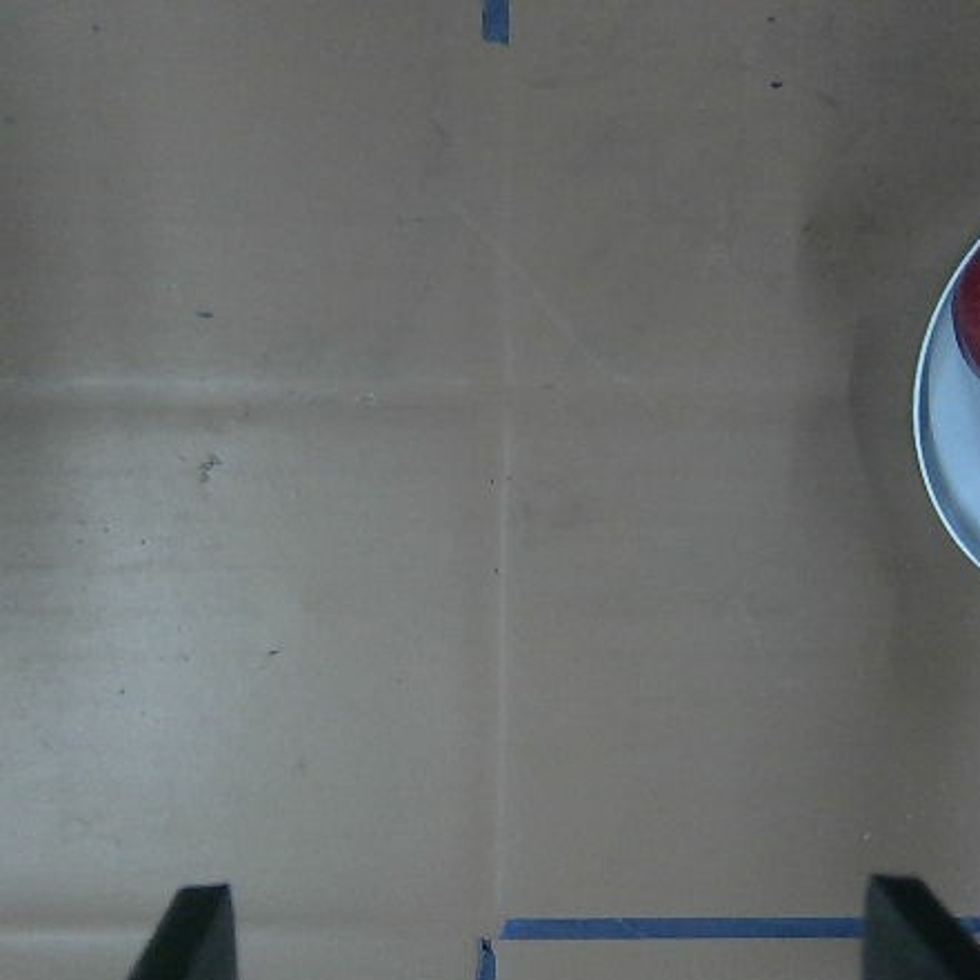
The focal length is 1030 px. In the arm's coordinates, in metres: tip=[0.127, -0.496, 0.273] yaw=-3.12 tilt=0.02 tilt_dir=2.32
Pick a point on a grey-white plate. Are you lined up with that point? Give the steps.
Grey-white plate: at (974, 476)
Where the gripper would land: (491, 596)
Error right in the picture ≈ 0.194 m
Error up in the picture ≈ 0.048 m
Picture right, in the arm's axes = (cos(yaw), sin(yaw)) = (cos(-3.12), sin(-3.12)) = (-1.000, -0.022)
Picture up, in the arm's axes = (-sin(yaw), cos(yaw)) = (0.022, -1.000)
Move = error right × picture right + error up × picture up = 0.194 × (-1.000, -0.022) + 0.048 × (0.022, -1.000) = (-0.193, -0.052) m
Goal = tip + move = (0.127, -0.496) + (-0.193, -0.052) = (-0.066, -0.548) m
Distance to move = √((-0.193)² + (-0.052)²) = 0.200 m
Lined up (within 0.02 m)? 0.200 ≥ 0.02, so no
